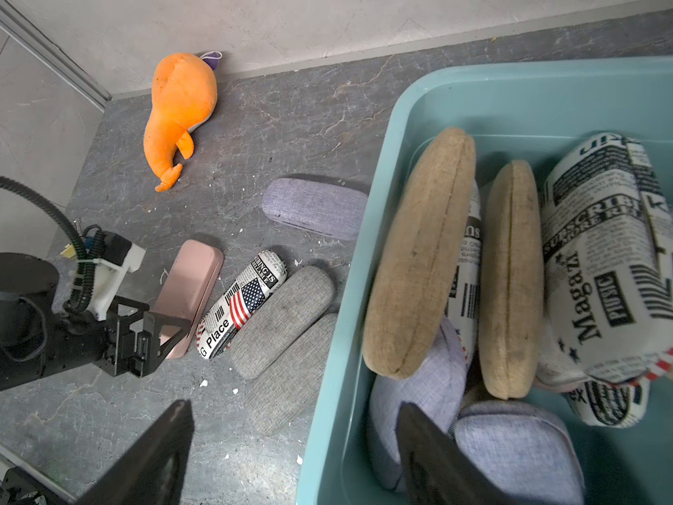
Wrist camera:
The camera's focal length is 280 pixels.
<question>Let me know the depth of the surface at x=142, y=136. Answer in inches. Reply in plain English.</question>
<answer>The depth is 22.1 inches.</answer>
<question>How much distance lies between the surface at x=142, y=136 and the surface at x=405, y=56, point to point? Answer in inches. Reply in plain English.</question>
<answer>They're about 21.1 inches apart.</answer>
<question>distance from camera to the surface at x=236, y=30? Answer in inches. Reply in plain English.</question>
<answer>About 19.1 inches from the camera.</answer>
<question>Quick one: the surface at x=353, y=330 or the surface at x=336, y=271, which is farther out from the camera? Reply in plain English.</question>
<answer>The farther one is the surface at x=336, y=271.</answer>
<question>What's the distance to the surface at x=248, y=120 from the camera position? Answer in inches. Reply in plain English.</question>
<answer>That's 19.5 inches.</answer>
